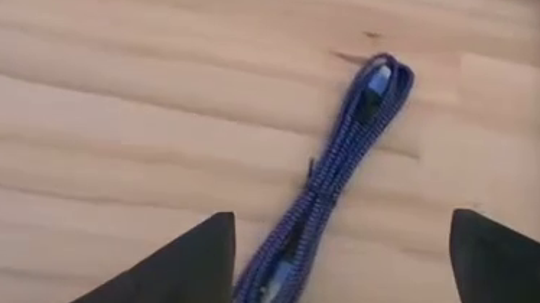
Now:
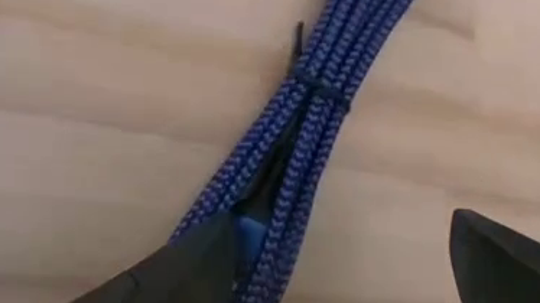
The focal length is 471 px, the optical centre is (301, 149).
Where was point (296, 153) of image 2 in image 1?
[306, 227]
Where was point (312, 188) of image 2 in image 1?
[315, 245]
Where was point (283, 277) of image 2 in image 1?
[298, 291]
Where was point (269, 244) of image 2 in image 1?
[291, 273]
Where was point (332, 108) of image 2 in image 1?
[326, 204]
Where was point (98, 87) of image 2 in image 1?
[209, 194]
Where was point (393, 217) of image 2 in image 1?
[365, 263]
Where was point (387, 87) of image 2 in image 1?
[362, 188]
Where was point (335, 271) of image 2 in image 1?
[330, 292]
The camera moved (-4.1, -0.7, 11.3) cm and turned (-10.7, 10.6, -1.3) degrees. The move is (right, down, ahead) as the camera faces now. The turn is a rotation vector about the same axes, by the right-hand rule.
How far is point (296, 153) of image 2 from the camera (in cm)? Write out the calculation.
Match in image 1: (306, 227)
Lens distortion: small
Without the rotation = (306, 227) rotated by (10.7, -10.6, 1.3) degrees = (218, 138)
Disparity in x = 218 − 296 = -78 px
Pixels from centre = 218 − 301 = -83 px
Depth = (focal length × move right − pixels from centre × move ahead) / disparity = (471 × (-4.1) − (-83) × 11.3) / (-78) = (-1931.1 − (-937.9)) / (-78) = -993.2 / (-78) = 12.7 cm
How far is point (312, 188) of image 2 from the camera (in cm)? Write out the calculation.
Match in image 1: (315, 245)
Lens distortion: small
Without the rotation = (315, 245) rotated by (10.7, -10.6, 1.3) degrees = (226, 155)
Disparity in x = 226 − 312 = -86 px
Pixels from centre = 226 − 301 = -75 px
Depth = (focal length × move right − pixels from centre × move ahead) / disparity = (471 × (-4.1) − (-75) × 11.3) / (-86) = (-1931.1 − (-847.5)) / (-86) = -1083.6 / (-86) = 12.6 cm
